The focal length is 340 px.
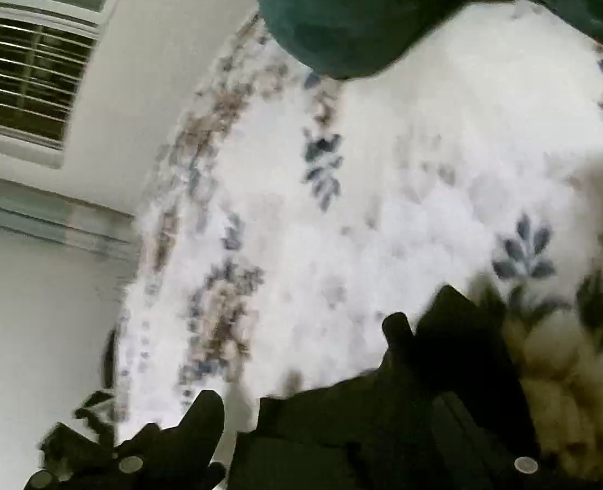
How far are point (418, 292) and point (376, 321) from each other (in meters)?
0.039

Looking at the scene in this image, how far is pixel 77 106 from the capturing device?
3.904ft

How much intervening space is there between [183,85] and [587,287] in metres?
1.406

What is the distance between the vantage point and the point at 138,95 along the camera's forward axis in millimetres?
1209

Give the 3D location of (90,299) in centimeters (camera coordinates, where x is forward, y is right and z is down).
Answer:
(185.7, -135.2, 28.7)

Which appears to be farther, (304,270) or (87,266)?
(87,266)

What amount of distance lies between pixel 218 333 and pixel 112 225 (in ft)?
5.482

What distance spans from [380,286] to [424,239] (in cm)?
4.9

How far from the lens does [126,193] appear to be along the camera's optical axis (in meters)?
1.632

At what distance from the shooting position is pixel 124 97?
47.47 inches

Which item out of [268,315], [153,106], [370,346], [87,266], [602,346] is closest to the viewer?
[602,346]

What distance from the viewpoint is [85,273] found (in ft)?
6.167

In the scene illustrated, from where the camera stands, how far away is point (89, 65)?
1056mm

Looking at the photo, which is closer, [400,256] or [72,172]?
[400,256]

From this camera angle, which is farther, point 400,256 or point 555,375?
point 400,256

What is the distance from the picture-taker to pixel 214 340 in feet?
1.398

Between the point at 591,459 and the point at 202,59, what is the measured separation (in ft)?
4.621

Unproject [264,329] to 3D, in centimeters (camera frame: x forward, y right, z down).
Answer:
(34.7, -3.9, 8.8)

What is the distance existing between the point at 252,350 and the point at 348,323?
5.43 inches

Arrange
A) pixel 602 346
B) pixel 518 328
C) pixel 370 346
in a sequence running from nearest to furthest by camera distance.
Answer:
pixel 602 346 → pixel 518 328 → pixel 370 346

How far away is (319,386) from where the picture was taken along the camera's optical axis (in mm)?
261

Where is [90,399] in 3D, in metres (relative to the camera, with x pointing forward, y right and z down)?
(1.405, -1.133, 0.746)

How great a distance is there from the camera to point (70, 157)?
1.394m
